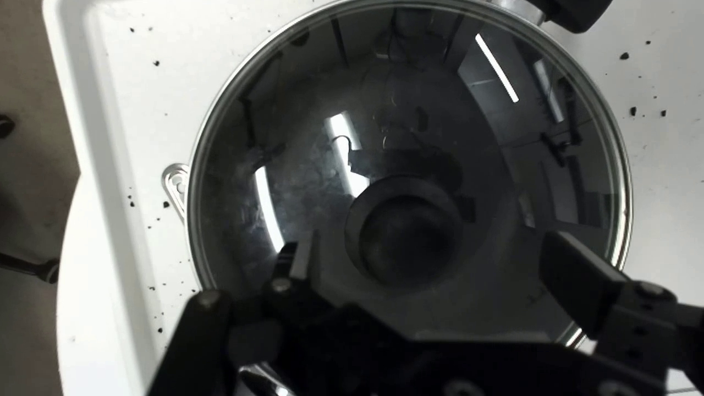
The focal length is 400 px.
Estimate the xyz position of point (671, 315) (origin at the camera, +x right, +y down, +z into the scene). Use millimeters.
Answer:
(85, 31, 108)

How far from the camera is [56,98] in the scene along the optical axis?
106.6cm

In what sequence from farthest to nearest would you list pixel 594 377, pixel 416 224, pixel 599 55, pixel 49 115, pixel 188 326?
1. pixel 49 115
2. pixel 599 55
3. pixel 416 224
4. pixel 188 326
5. pixel 594 377

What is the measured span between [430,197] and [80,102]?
29.8 cm

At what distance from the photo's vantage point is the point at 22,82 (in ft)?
3.494

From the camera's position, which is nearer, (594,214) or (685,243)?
(594,214)

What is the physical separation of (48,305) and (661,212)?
4.836 ft

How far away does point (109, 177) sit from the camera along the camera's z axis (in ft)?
1.127

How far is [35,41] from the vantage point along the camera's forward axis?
41.14 inches

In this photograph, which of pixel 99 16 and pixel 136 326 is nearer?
pixel 99 16

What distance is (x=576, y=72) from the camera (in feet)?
0.698

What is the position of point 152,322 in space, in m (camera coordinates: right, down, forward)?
(-0.186, 0.115, 0.376)

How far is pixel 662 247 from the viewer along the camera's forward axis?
0.339 meters

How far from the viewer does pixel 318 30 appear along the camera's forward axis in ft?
0.748

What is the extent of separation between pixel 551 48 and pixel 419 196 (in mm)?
111

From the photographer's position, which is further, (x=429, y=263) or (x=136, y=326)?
(x=136, y=326)

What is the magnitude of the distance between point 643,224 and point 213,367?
37.1 centimetres

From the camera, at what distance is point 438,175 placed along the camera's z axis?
318 millimetres

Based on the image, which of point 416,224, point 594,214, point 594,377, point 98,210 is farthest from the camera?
point 98,210

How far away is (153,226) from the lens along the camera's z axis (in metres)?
0.359

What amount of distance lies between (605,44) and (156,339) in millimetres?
460

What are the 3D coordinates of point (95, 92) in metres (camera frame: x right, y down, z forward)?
(-0.210, -0.087, 0.330)

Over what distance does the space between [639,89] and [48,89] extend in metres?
1.287
